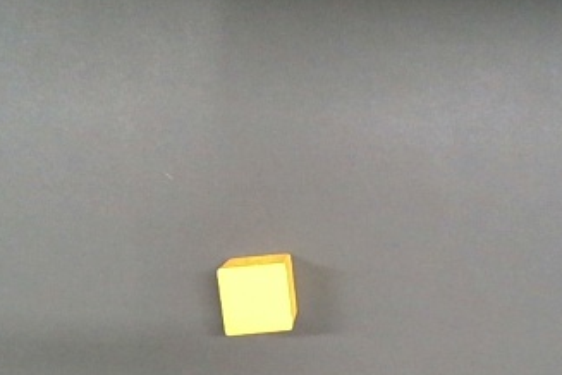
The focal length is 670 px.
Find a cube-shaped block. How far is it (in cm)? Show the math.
Location: (256, 286)
Opposite edges: (253, 258), (261, 333)
Size in the image = sqrt((261 - 253)^2 + (333 - 258)^2) = 75 px
Real size ≈ 5.5 cm
Depth = focal length * real size / size in the image = 670 * 5.5 / 75 = 49.1 cm
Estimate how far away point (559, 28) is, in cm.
49.1
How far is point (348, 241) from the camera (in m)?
0.523
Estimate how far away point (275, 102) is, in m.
0.505
